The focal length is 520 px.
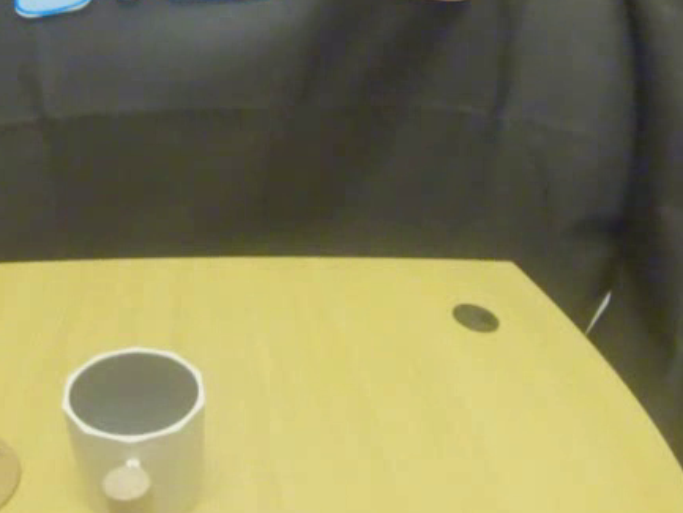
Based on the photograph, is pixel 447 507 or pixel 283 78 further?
pixel 283 78

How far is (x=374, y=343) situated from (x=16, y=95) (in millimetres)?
581

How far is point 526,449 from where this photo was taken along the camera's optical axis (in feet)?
1.288

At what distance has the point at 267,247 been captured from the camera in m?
0.719

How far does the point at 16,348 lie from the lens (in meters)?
0.392

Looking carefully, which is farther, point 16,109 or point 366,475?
point 16,109

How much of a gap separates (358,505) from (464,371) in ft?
0.681

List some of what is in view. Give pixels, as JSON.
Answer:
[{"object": "white cup", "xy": [134, 426]}]

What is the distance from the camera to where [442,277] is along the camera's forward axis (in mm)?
672

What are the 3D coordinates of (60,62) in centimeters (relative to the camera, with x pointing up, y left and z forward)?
(31.5, 33.9, 56.6)

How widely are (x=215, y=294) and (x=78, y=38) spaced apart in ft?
1.417

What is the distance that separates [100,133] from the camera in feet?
2.006

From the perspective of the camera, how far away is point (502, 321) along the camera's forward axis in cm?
58.4

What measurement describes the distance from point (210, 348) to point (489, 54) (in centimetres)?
60.5

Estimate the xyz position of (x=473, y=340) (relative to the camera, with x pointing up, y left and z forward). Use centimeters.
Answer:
(-9.3, -15.0, 53.7)

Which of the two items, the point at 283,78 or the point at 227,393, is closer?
the point at 227,393

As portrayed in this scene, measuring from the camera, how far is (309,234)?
72.6 centimetres

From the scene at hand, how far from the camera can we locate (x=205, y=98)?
63.0cm
